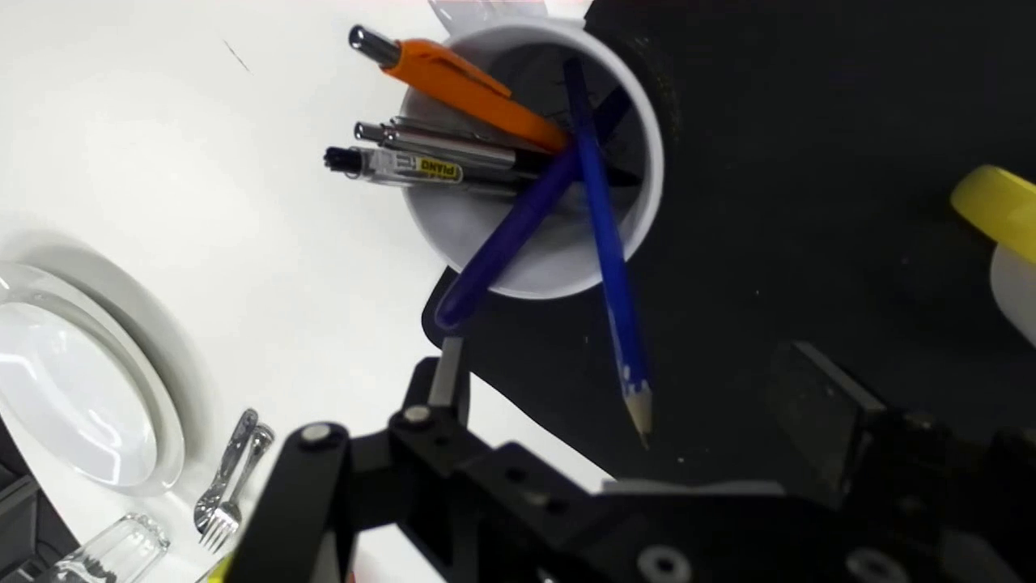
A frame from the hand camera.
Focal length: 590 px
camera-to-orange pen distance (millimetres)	162
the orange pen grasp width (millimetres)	14
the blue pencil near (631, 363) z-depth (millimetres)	156
